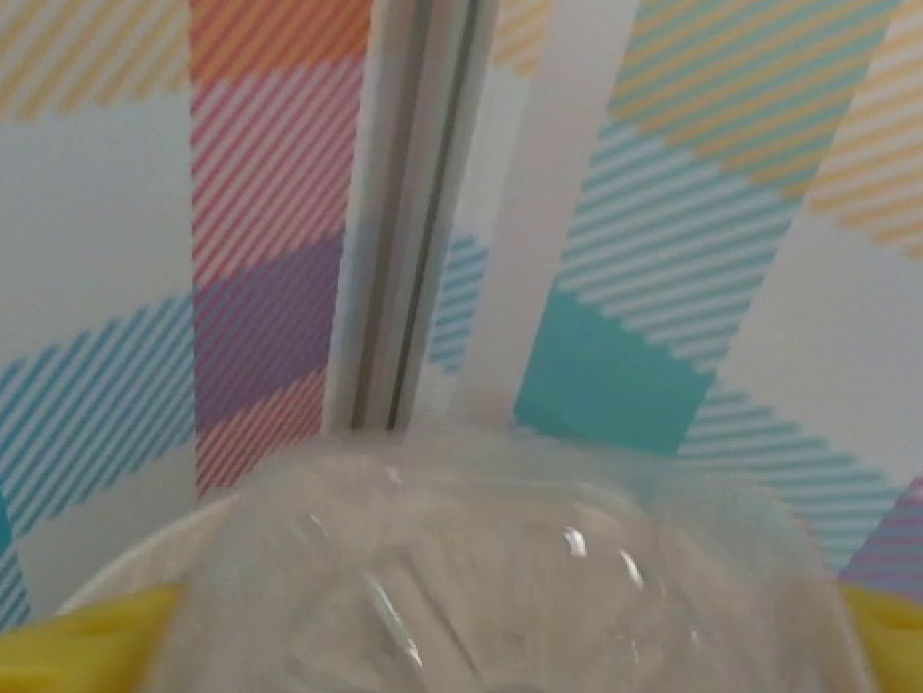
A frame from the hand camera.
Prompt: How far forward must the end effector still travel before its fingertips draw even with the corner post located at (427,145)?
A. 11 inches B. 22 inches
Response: A

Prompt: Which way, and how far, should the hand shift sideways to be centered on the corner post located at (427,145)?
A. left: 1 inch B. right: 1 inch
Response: A

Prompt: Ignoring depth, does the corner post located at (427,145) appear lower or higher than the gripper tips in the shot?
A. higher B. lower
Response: A

